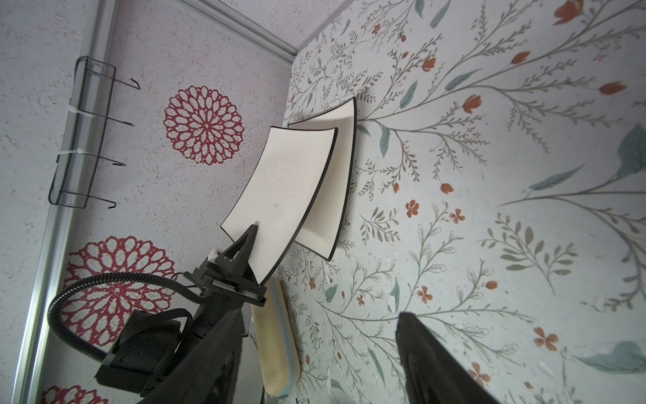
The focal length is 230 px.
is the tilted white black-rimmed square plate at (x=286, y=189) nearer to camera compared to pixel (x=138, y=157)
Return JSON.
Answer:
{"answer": true}
